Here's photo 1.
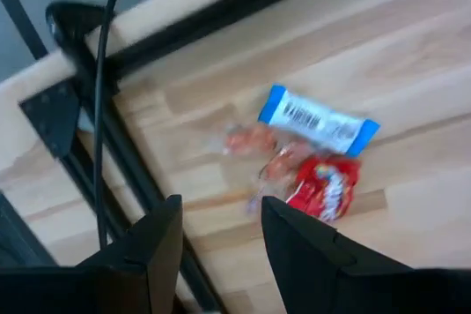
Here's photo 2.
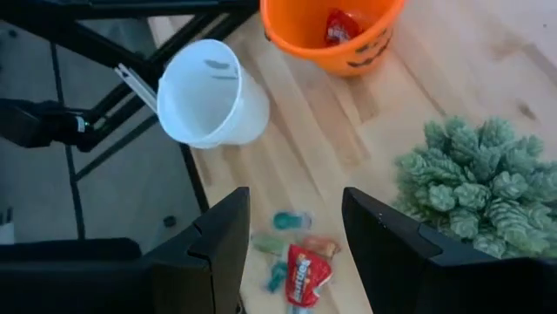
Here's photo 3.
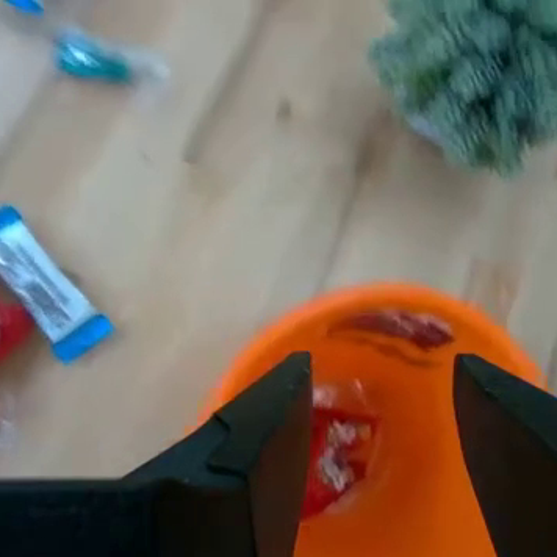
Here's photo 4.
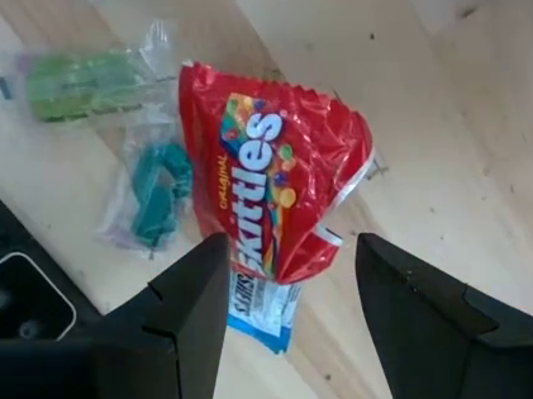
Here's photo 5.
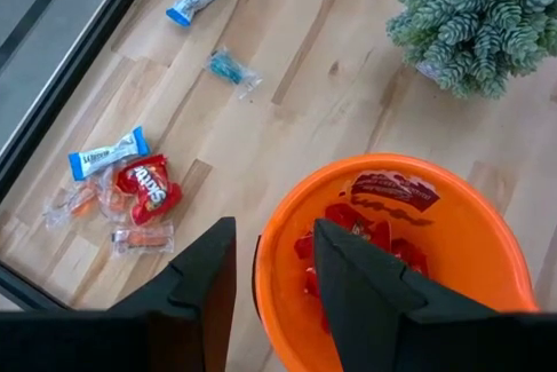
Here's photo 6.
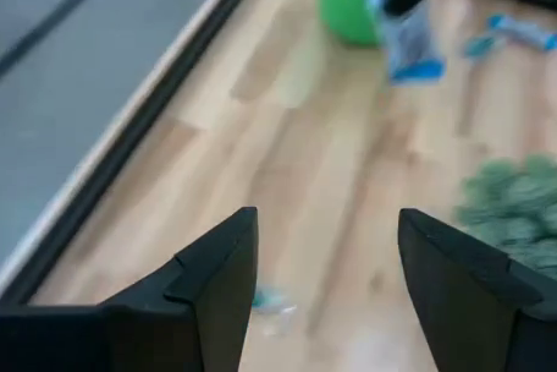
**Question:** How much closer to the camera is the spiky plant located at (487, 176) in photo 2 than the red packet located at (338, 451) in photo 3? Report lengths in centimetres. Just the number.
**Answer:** 9.0

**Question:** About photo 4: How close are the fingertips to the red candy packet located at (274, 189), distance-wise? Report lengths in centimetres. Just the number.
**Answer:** 2.4

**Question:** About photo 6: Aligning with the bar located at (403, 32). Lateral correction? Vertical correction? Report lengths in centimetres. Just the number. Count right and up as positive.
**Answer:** [+4.7, +4.5]

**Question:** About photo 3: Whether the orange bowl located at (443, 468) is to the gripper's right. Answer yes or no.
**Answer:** Yes

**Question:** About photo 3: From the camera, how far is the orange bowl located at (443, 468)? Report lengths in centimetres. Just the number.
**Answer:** 29.5

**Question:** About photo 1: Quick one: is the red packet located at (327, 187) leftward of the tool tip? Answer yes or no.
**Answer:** No

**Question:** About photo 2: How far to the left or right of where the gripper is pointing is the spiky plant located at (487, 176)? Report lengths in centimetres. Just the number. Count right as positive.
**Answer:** +15.9

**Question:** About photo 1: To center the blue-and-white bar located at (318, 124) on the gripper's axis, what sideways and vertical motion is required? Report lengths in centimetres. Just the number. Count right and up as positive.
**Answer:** [+8.7, +0.2]

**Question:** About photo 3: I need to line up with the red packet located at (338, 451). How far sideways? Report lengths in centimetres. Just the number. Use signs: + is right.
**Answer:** -1.1

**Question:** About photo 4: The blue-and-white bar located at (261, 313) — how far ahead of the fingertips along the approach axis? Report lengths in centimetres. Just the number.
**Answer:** 3.7

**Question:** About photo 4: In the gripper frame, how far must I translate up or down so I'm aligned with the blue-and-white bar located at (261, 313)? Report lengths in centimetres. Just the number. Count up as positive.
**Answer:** -4.7

